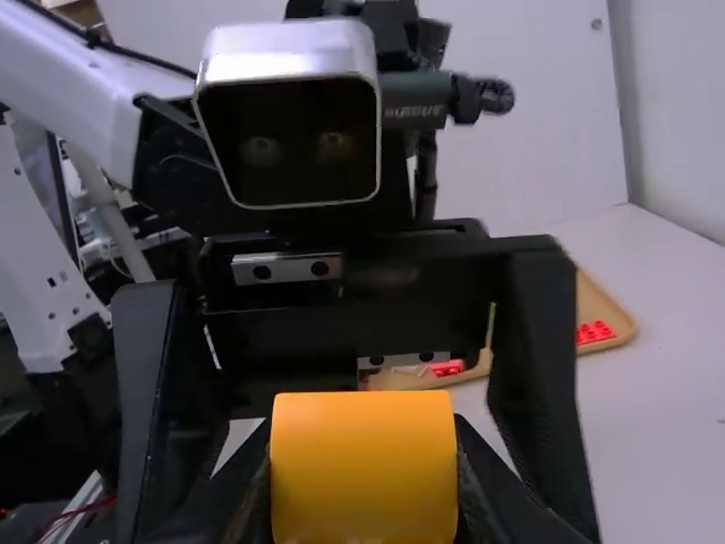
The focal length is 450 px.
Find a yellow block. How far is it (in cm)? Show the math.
Position in the image: (364, 461)
Edge pixels: (271, 467), (455, 467)
Span in the image = 455 − 271 = 184 px
True span ≈ 3.1 cm
Distance = focal length × true span ÷ span in the image = 450 × 3.1 ÷ 184 = 7.6 cm
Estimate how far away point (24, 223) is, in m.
0.338
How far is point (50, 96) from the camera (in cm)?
23.5
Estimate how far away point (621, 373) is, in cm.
43.3
